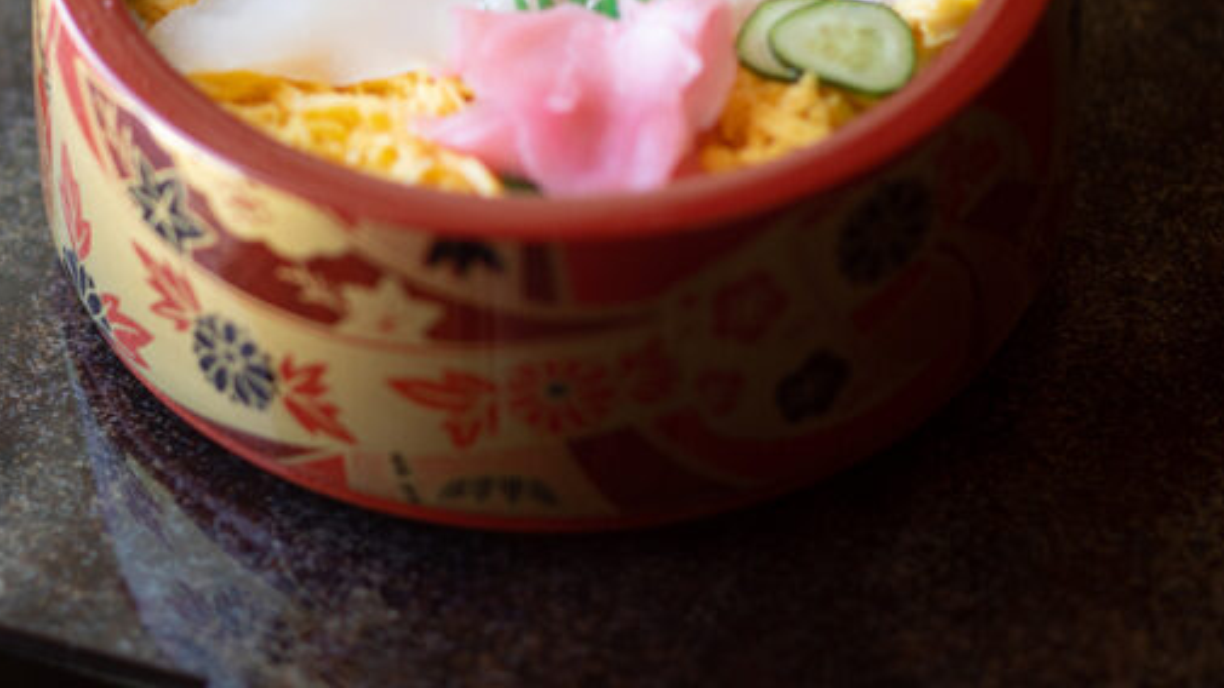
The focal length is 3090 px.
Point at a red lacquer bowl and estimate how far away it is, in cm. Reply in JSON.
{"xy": [558, 282], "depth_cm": 44.9}
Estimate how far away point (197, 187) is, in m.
0.46
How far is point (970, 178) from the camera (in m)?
0.47
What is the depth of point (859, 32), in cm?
48.2
